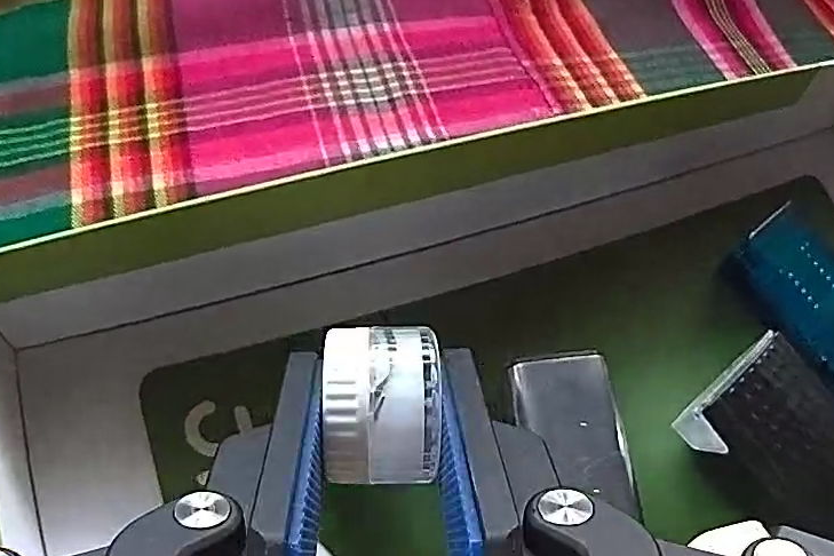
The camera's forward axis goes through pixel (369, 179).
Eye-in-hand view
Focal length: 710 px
Prompt: Determine the 3D coordinates of the white round gadget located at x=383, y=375 in the camera frame, defined as x right, y down, z forward, and express them in cm.
Response: 0.2, 2.9, 11.0

